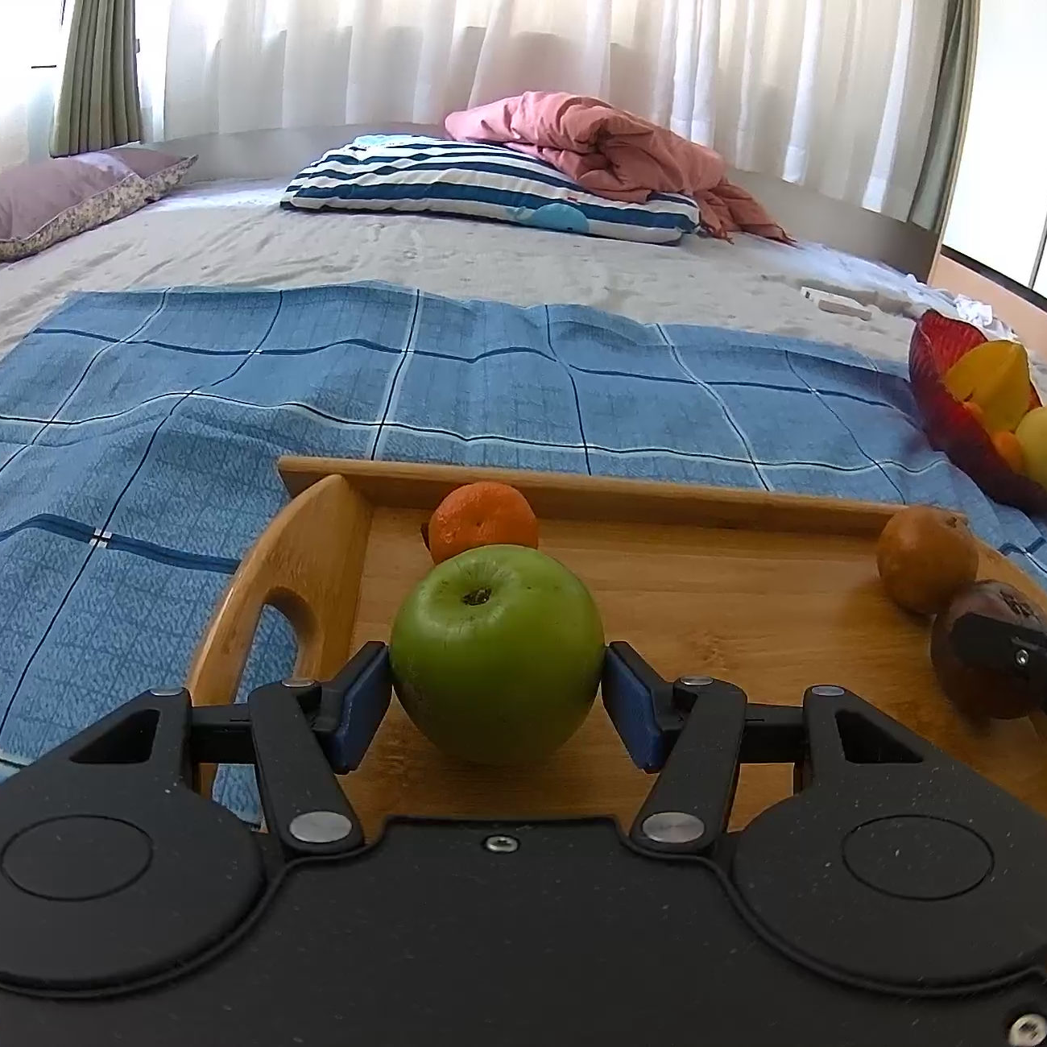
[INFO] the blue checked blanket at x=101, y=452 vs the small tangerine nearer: the small tangerine
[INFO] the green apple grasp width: 49 millimetres
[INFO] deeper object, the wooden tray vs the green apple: the wooden tray
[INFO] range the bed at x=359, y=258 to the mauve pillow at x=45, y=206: 707 millimetres
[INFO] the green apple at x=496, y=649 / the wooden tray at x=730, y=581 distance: 152 millimetres
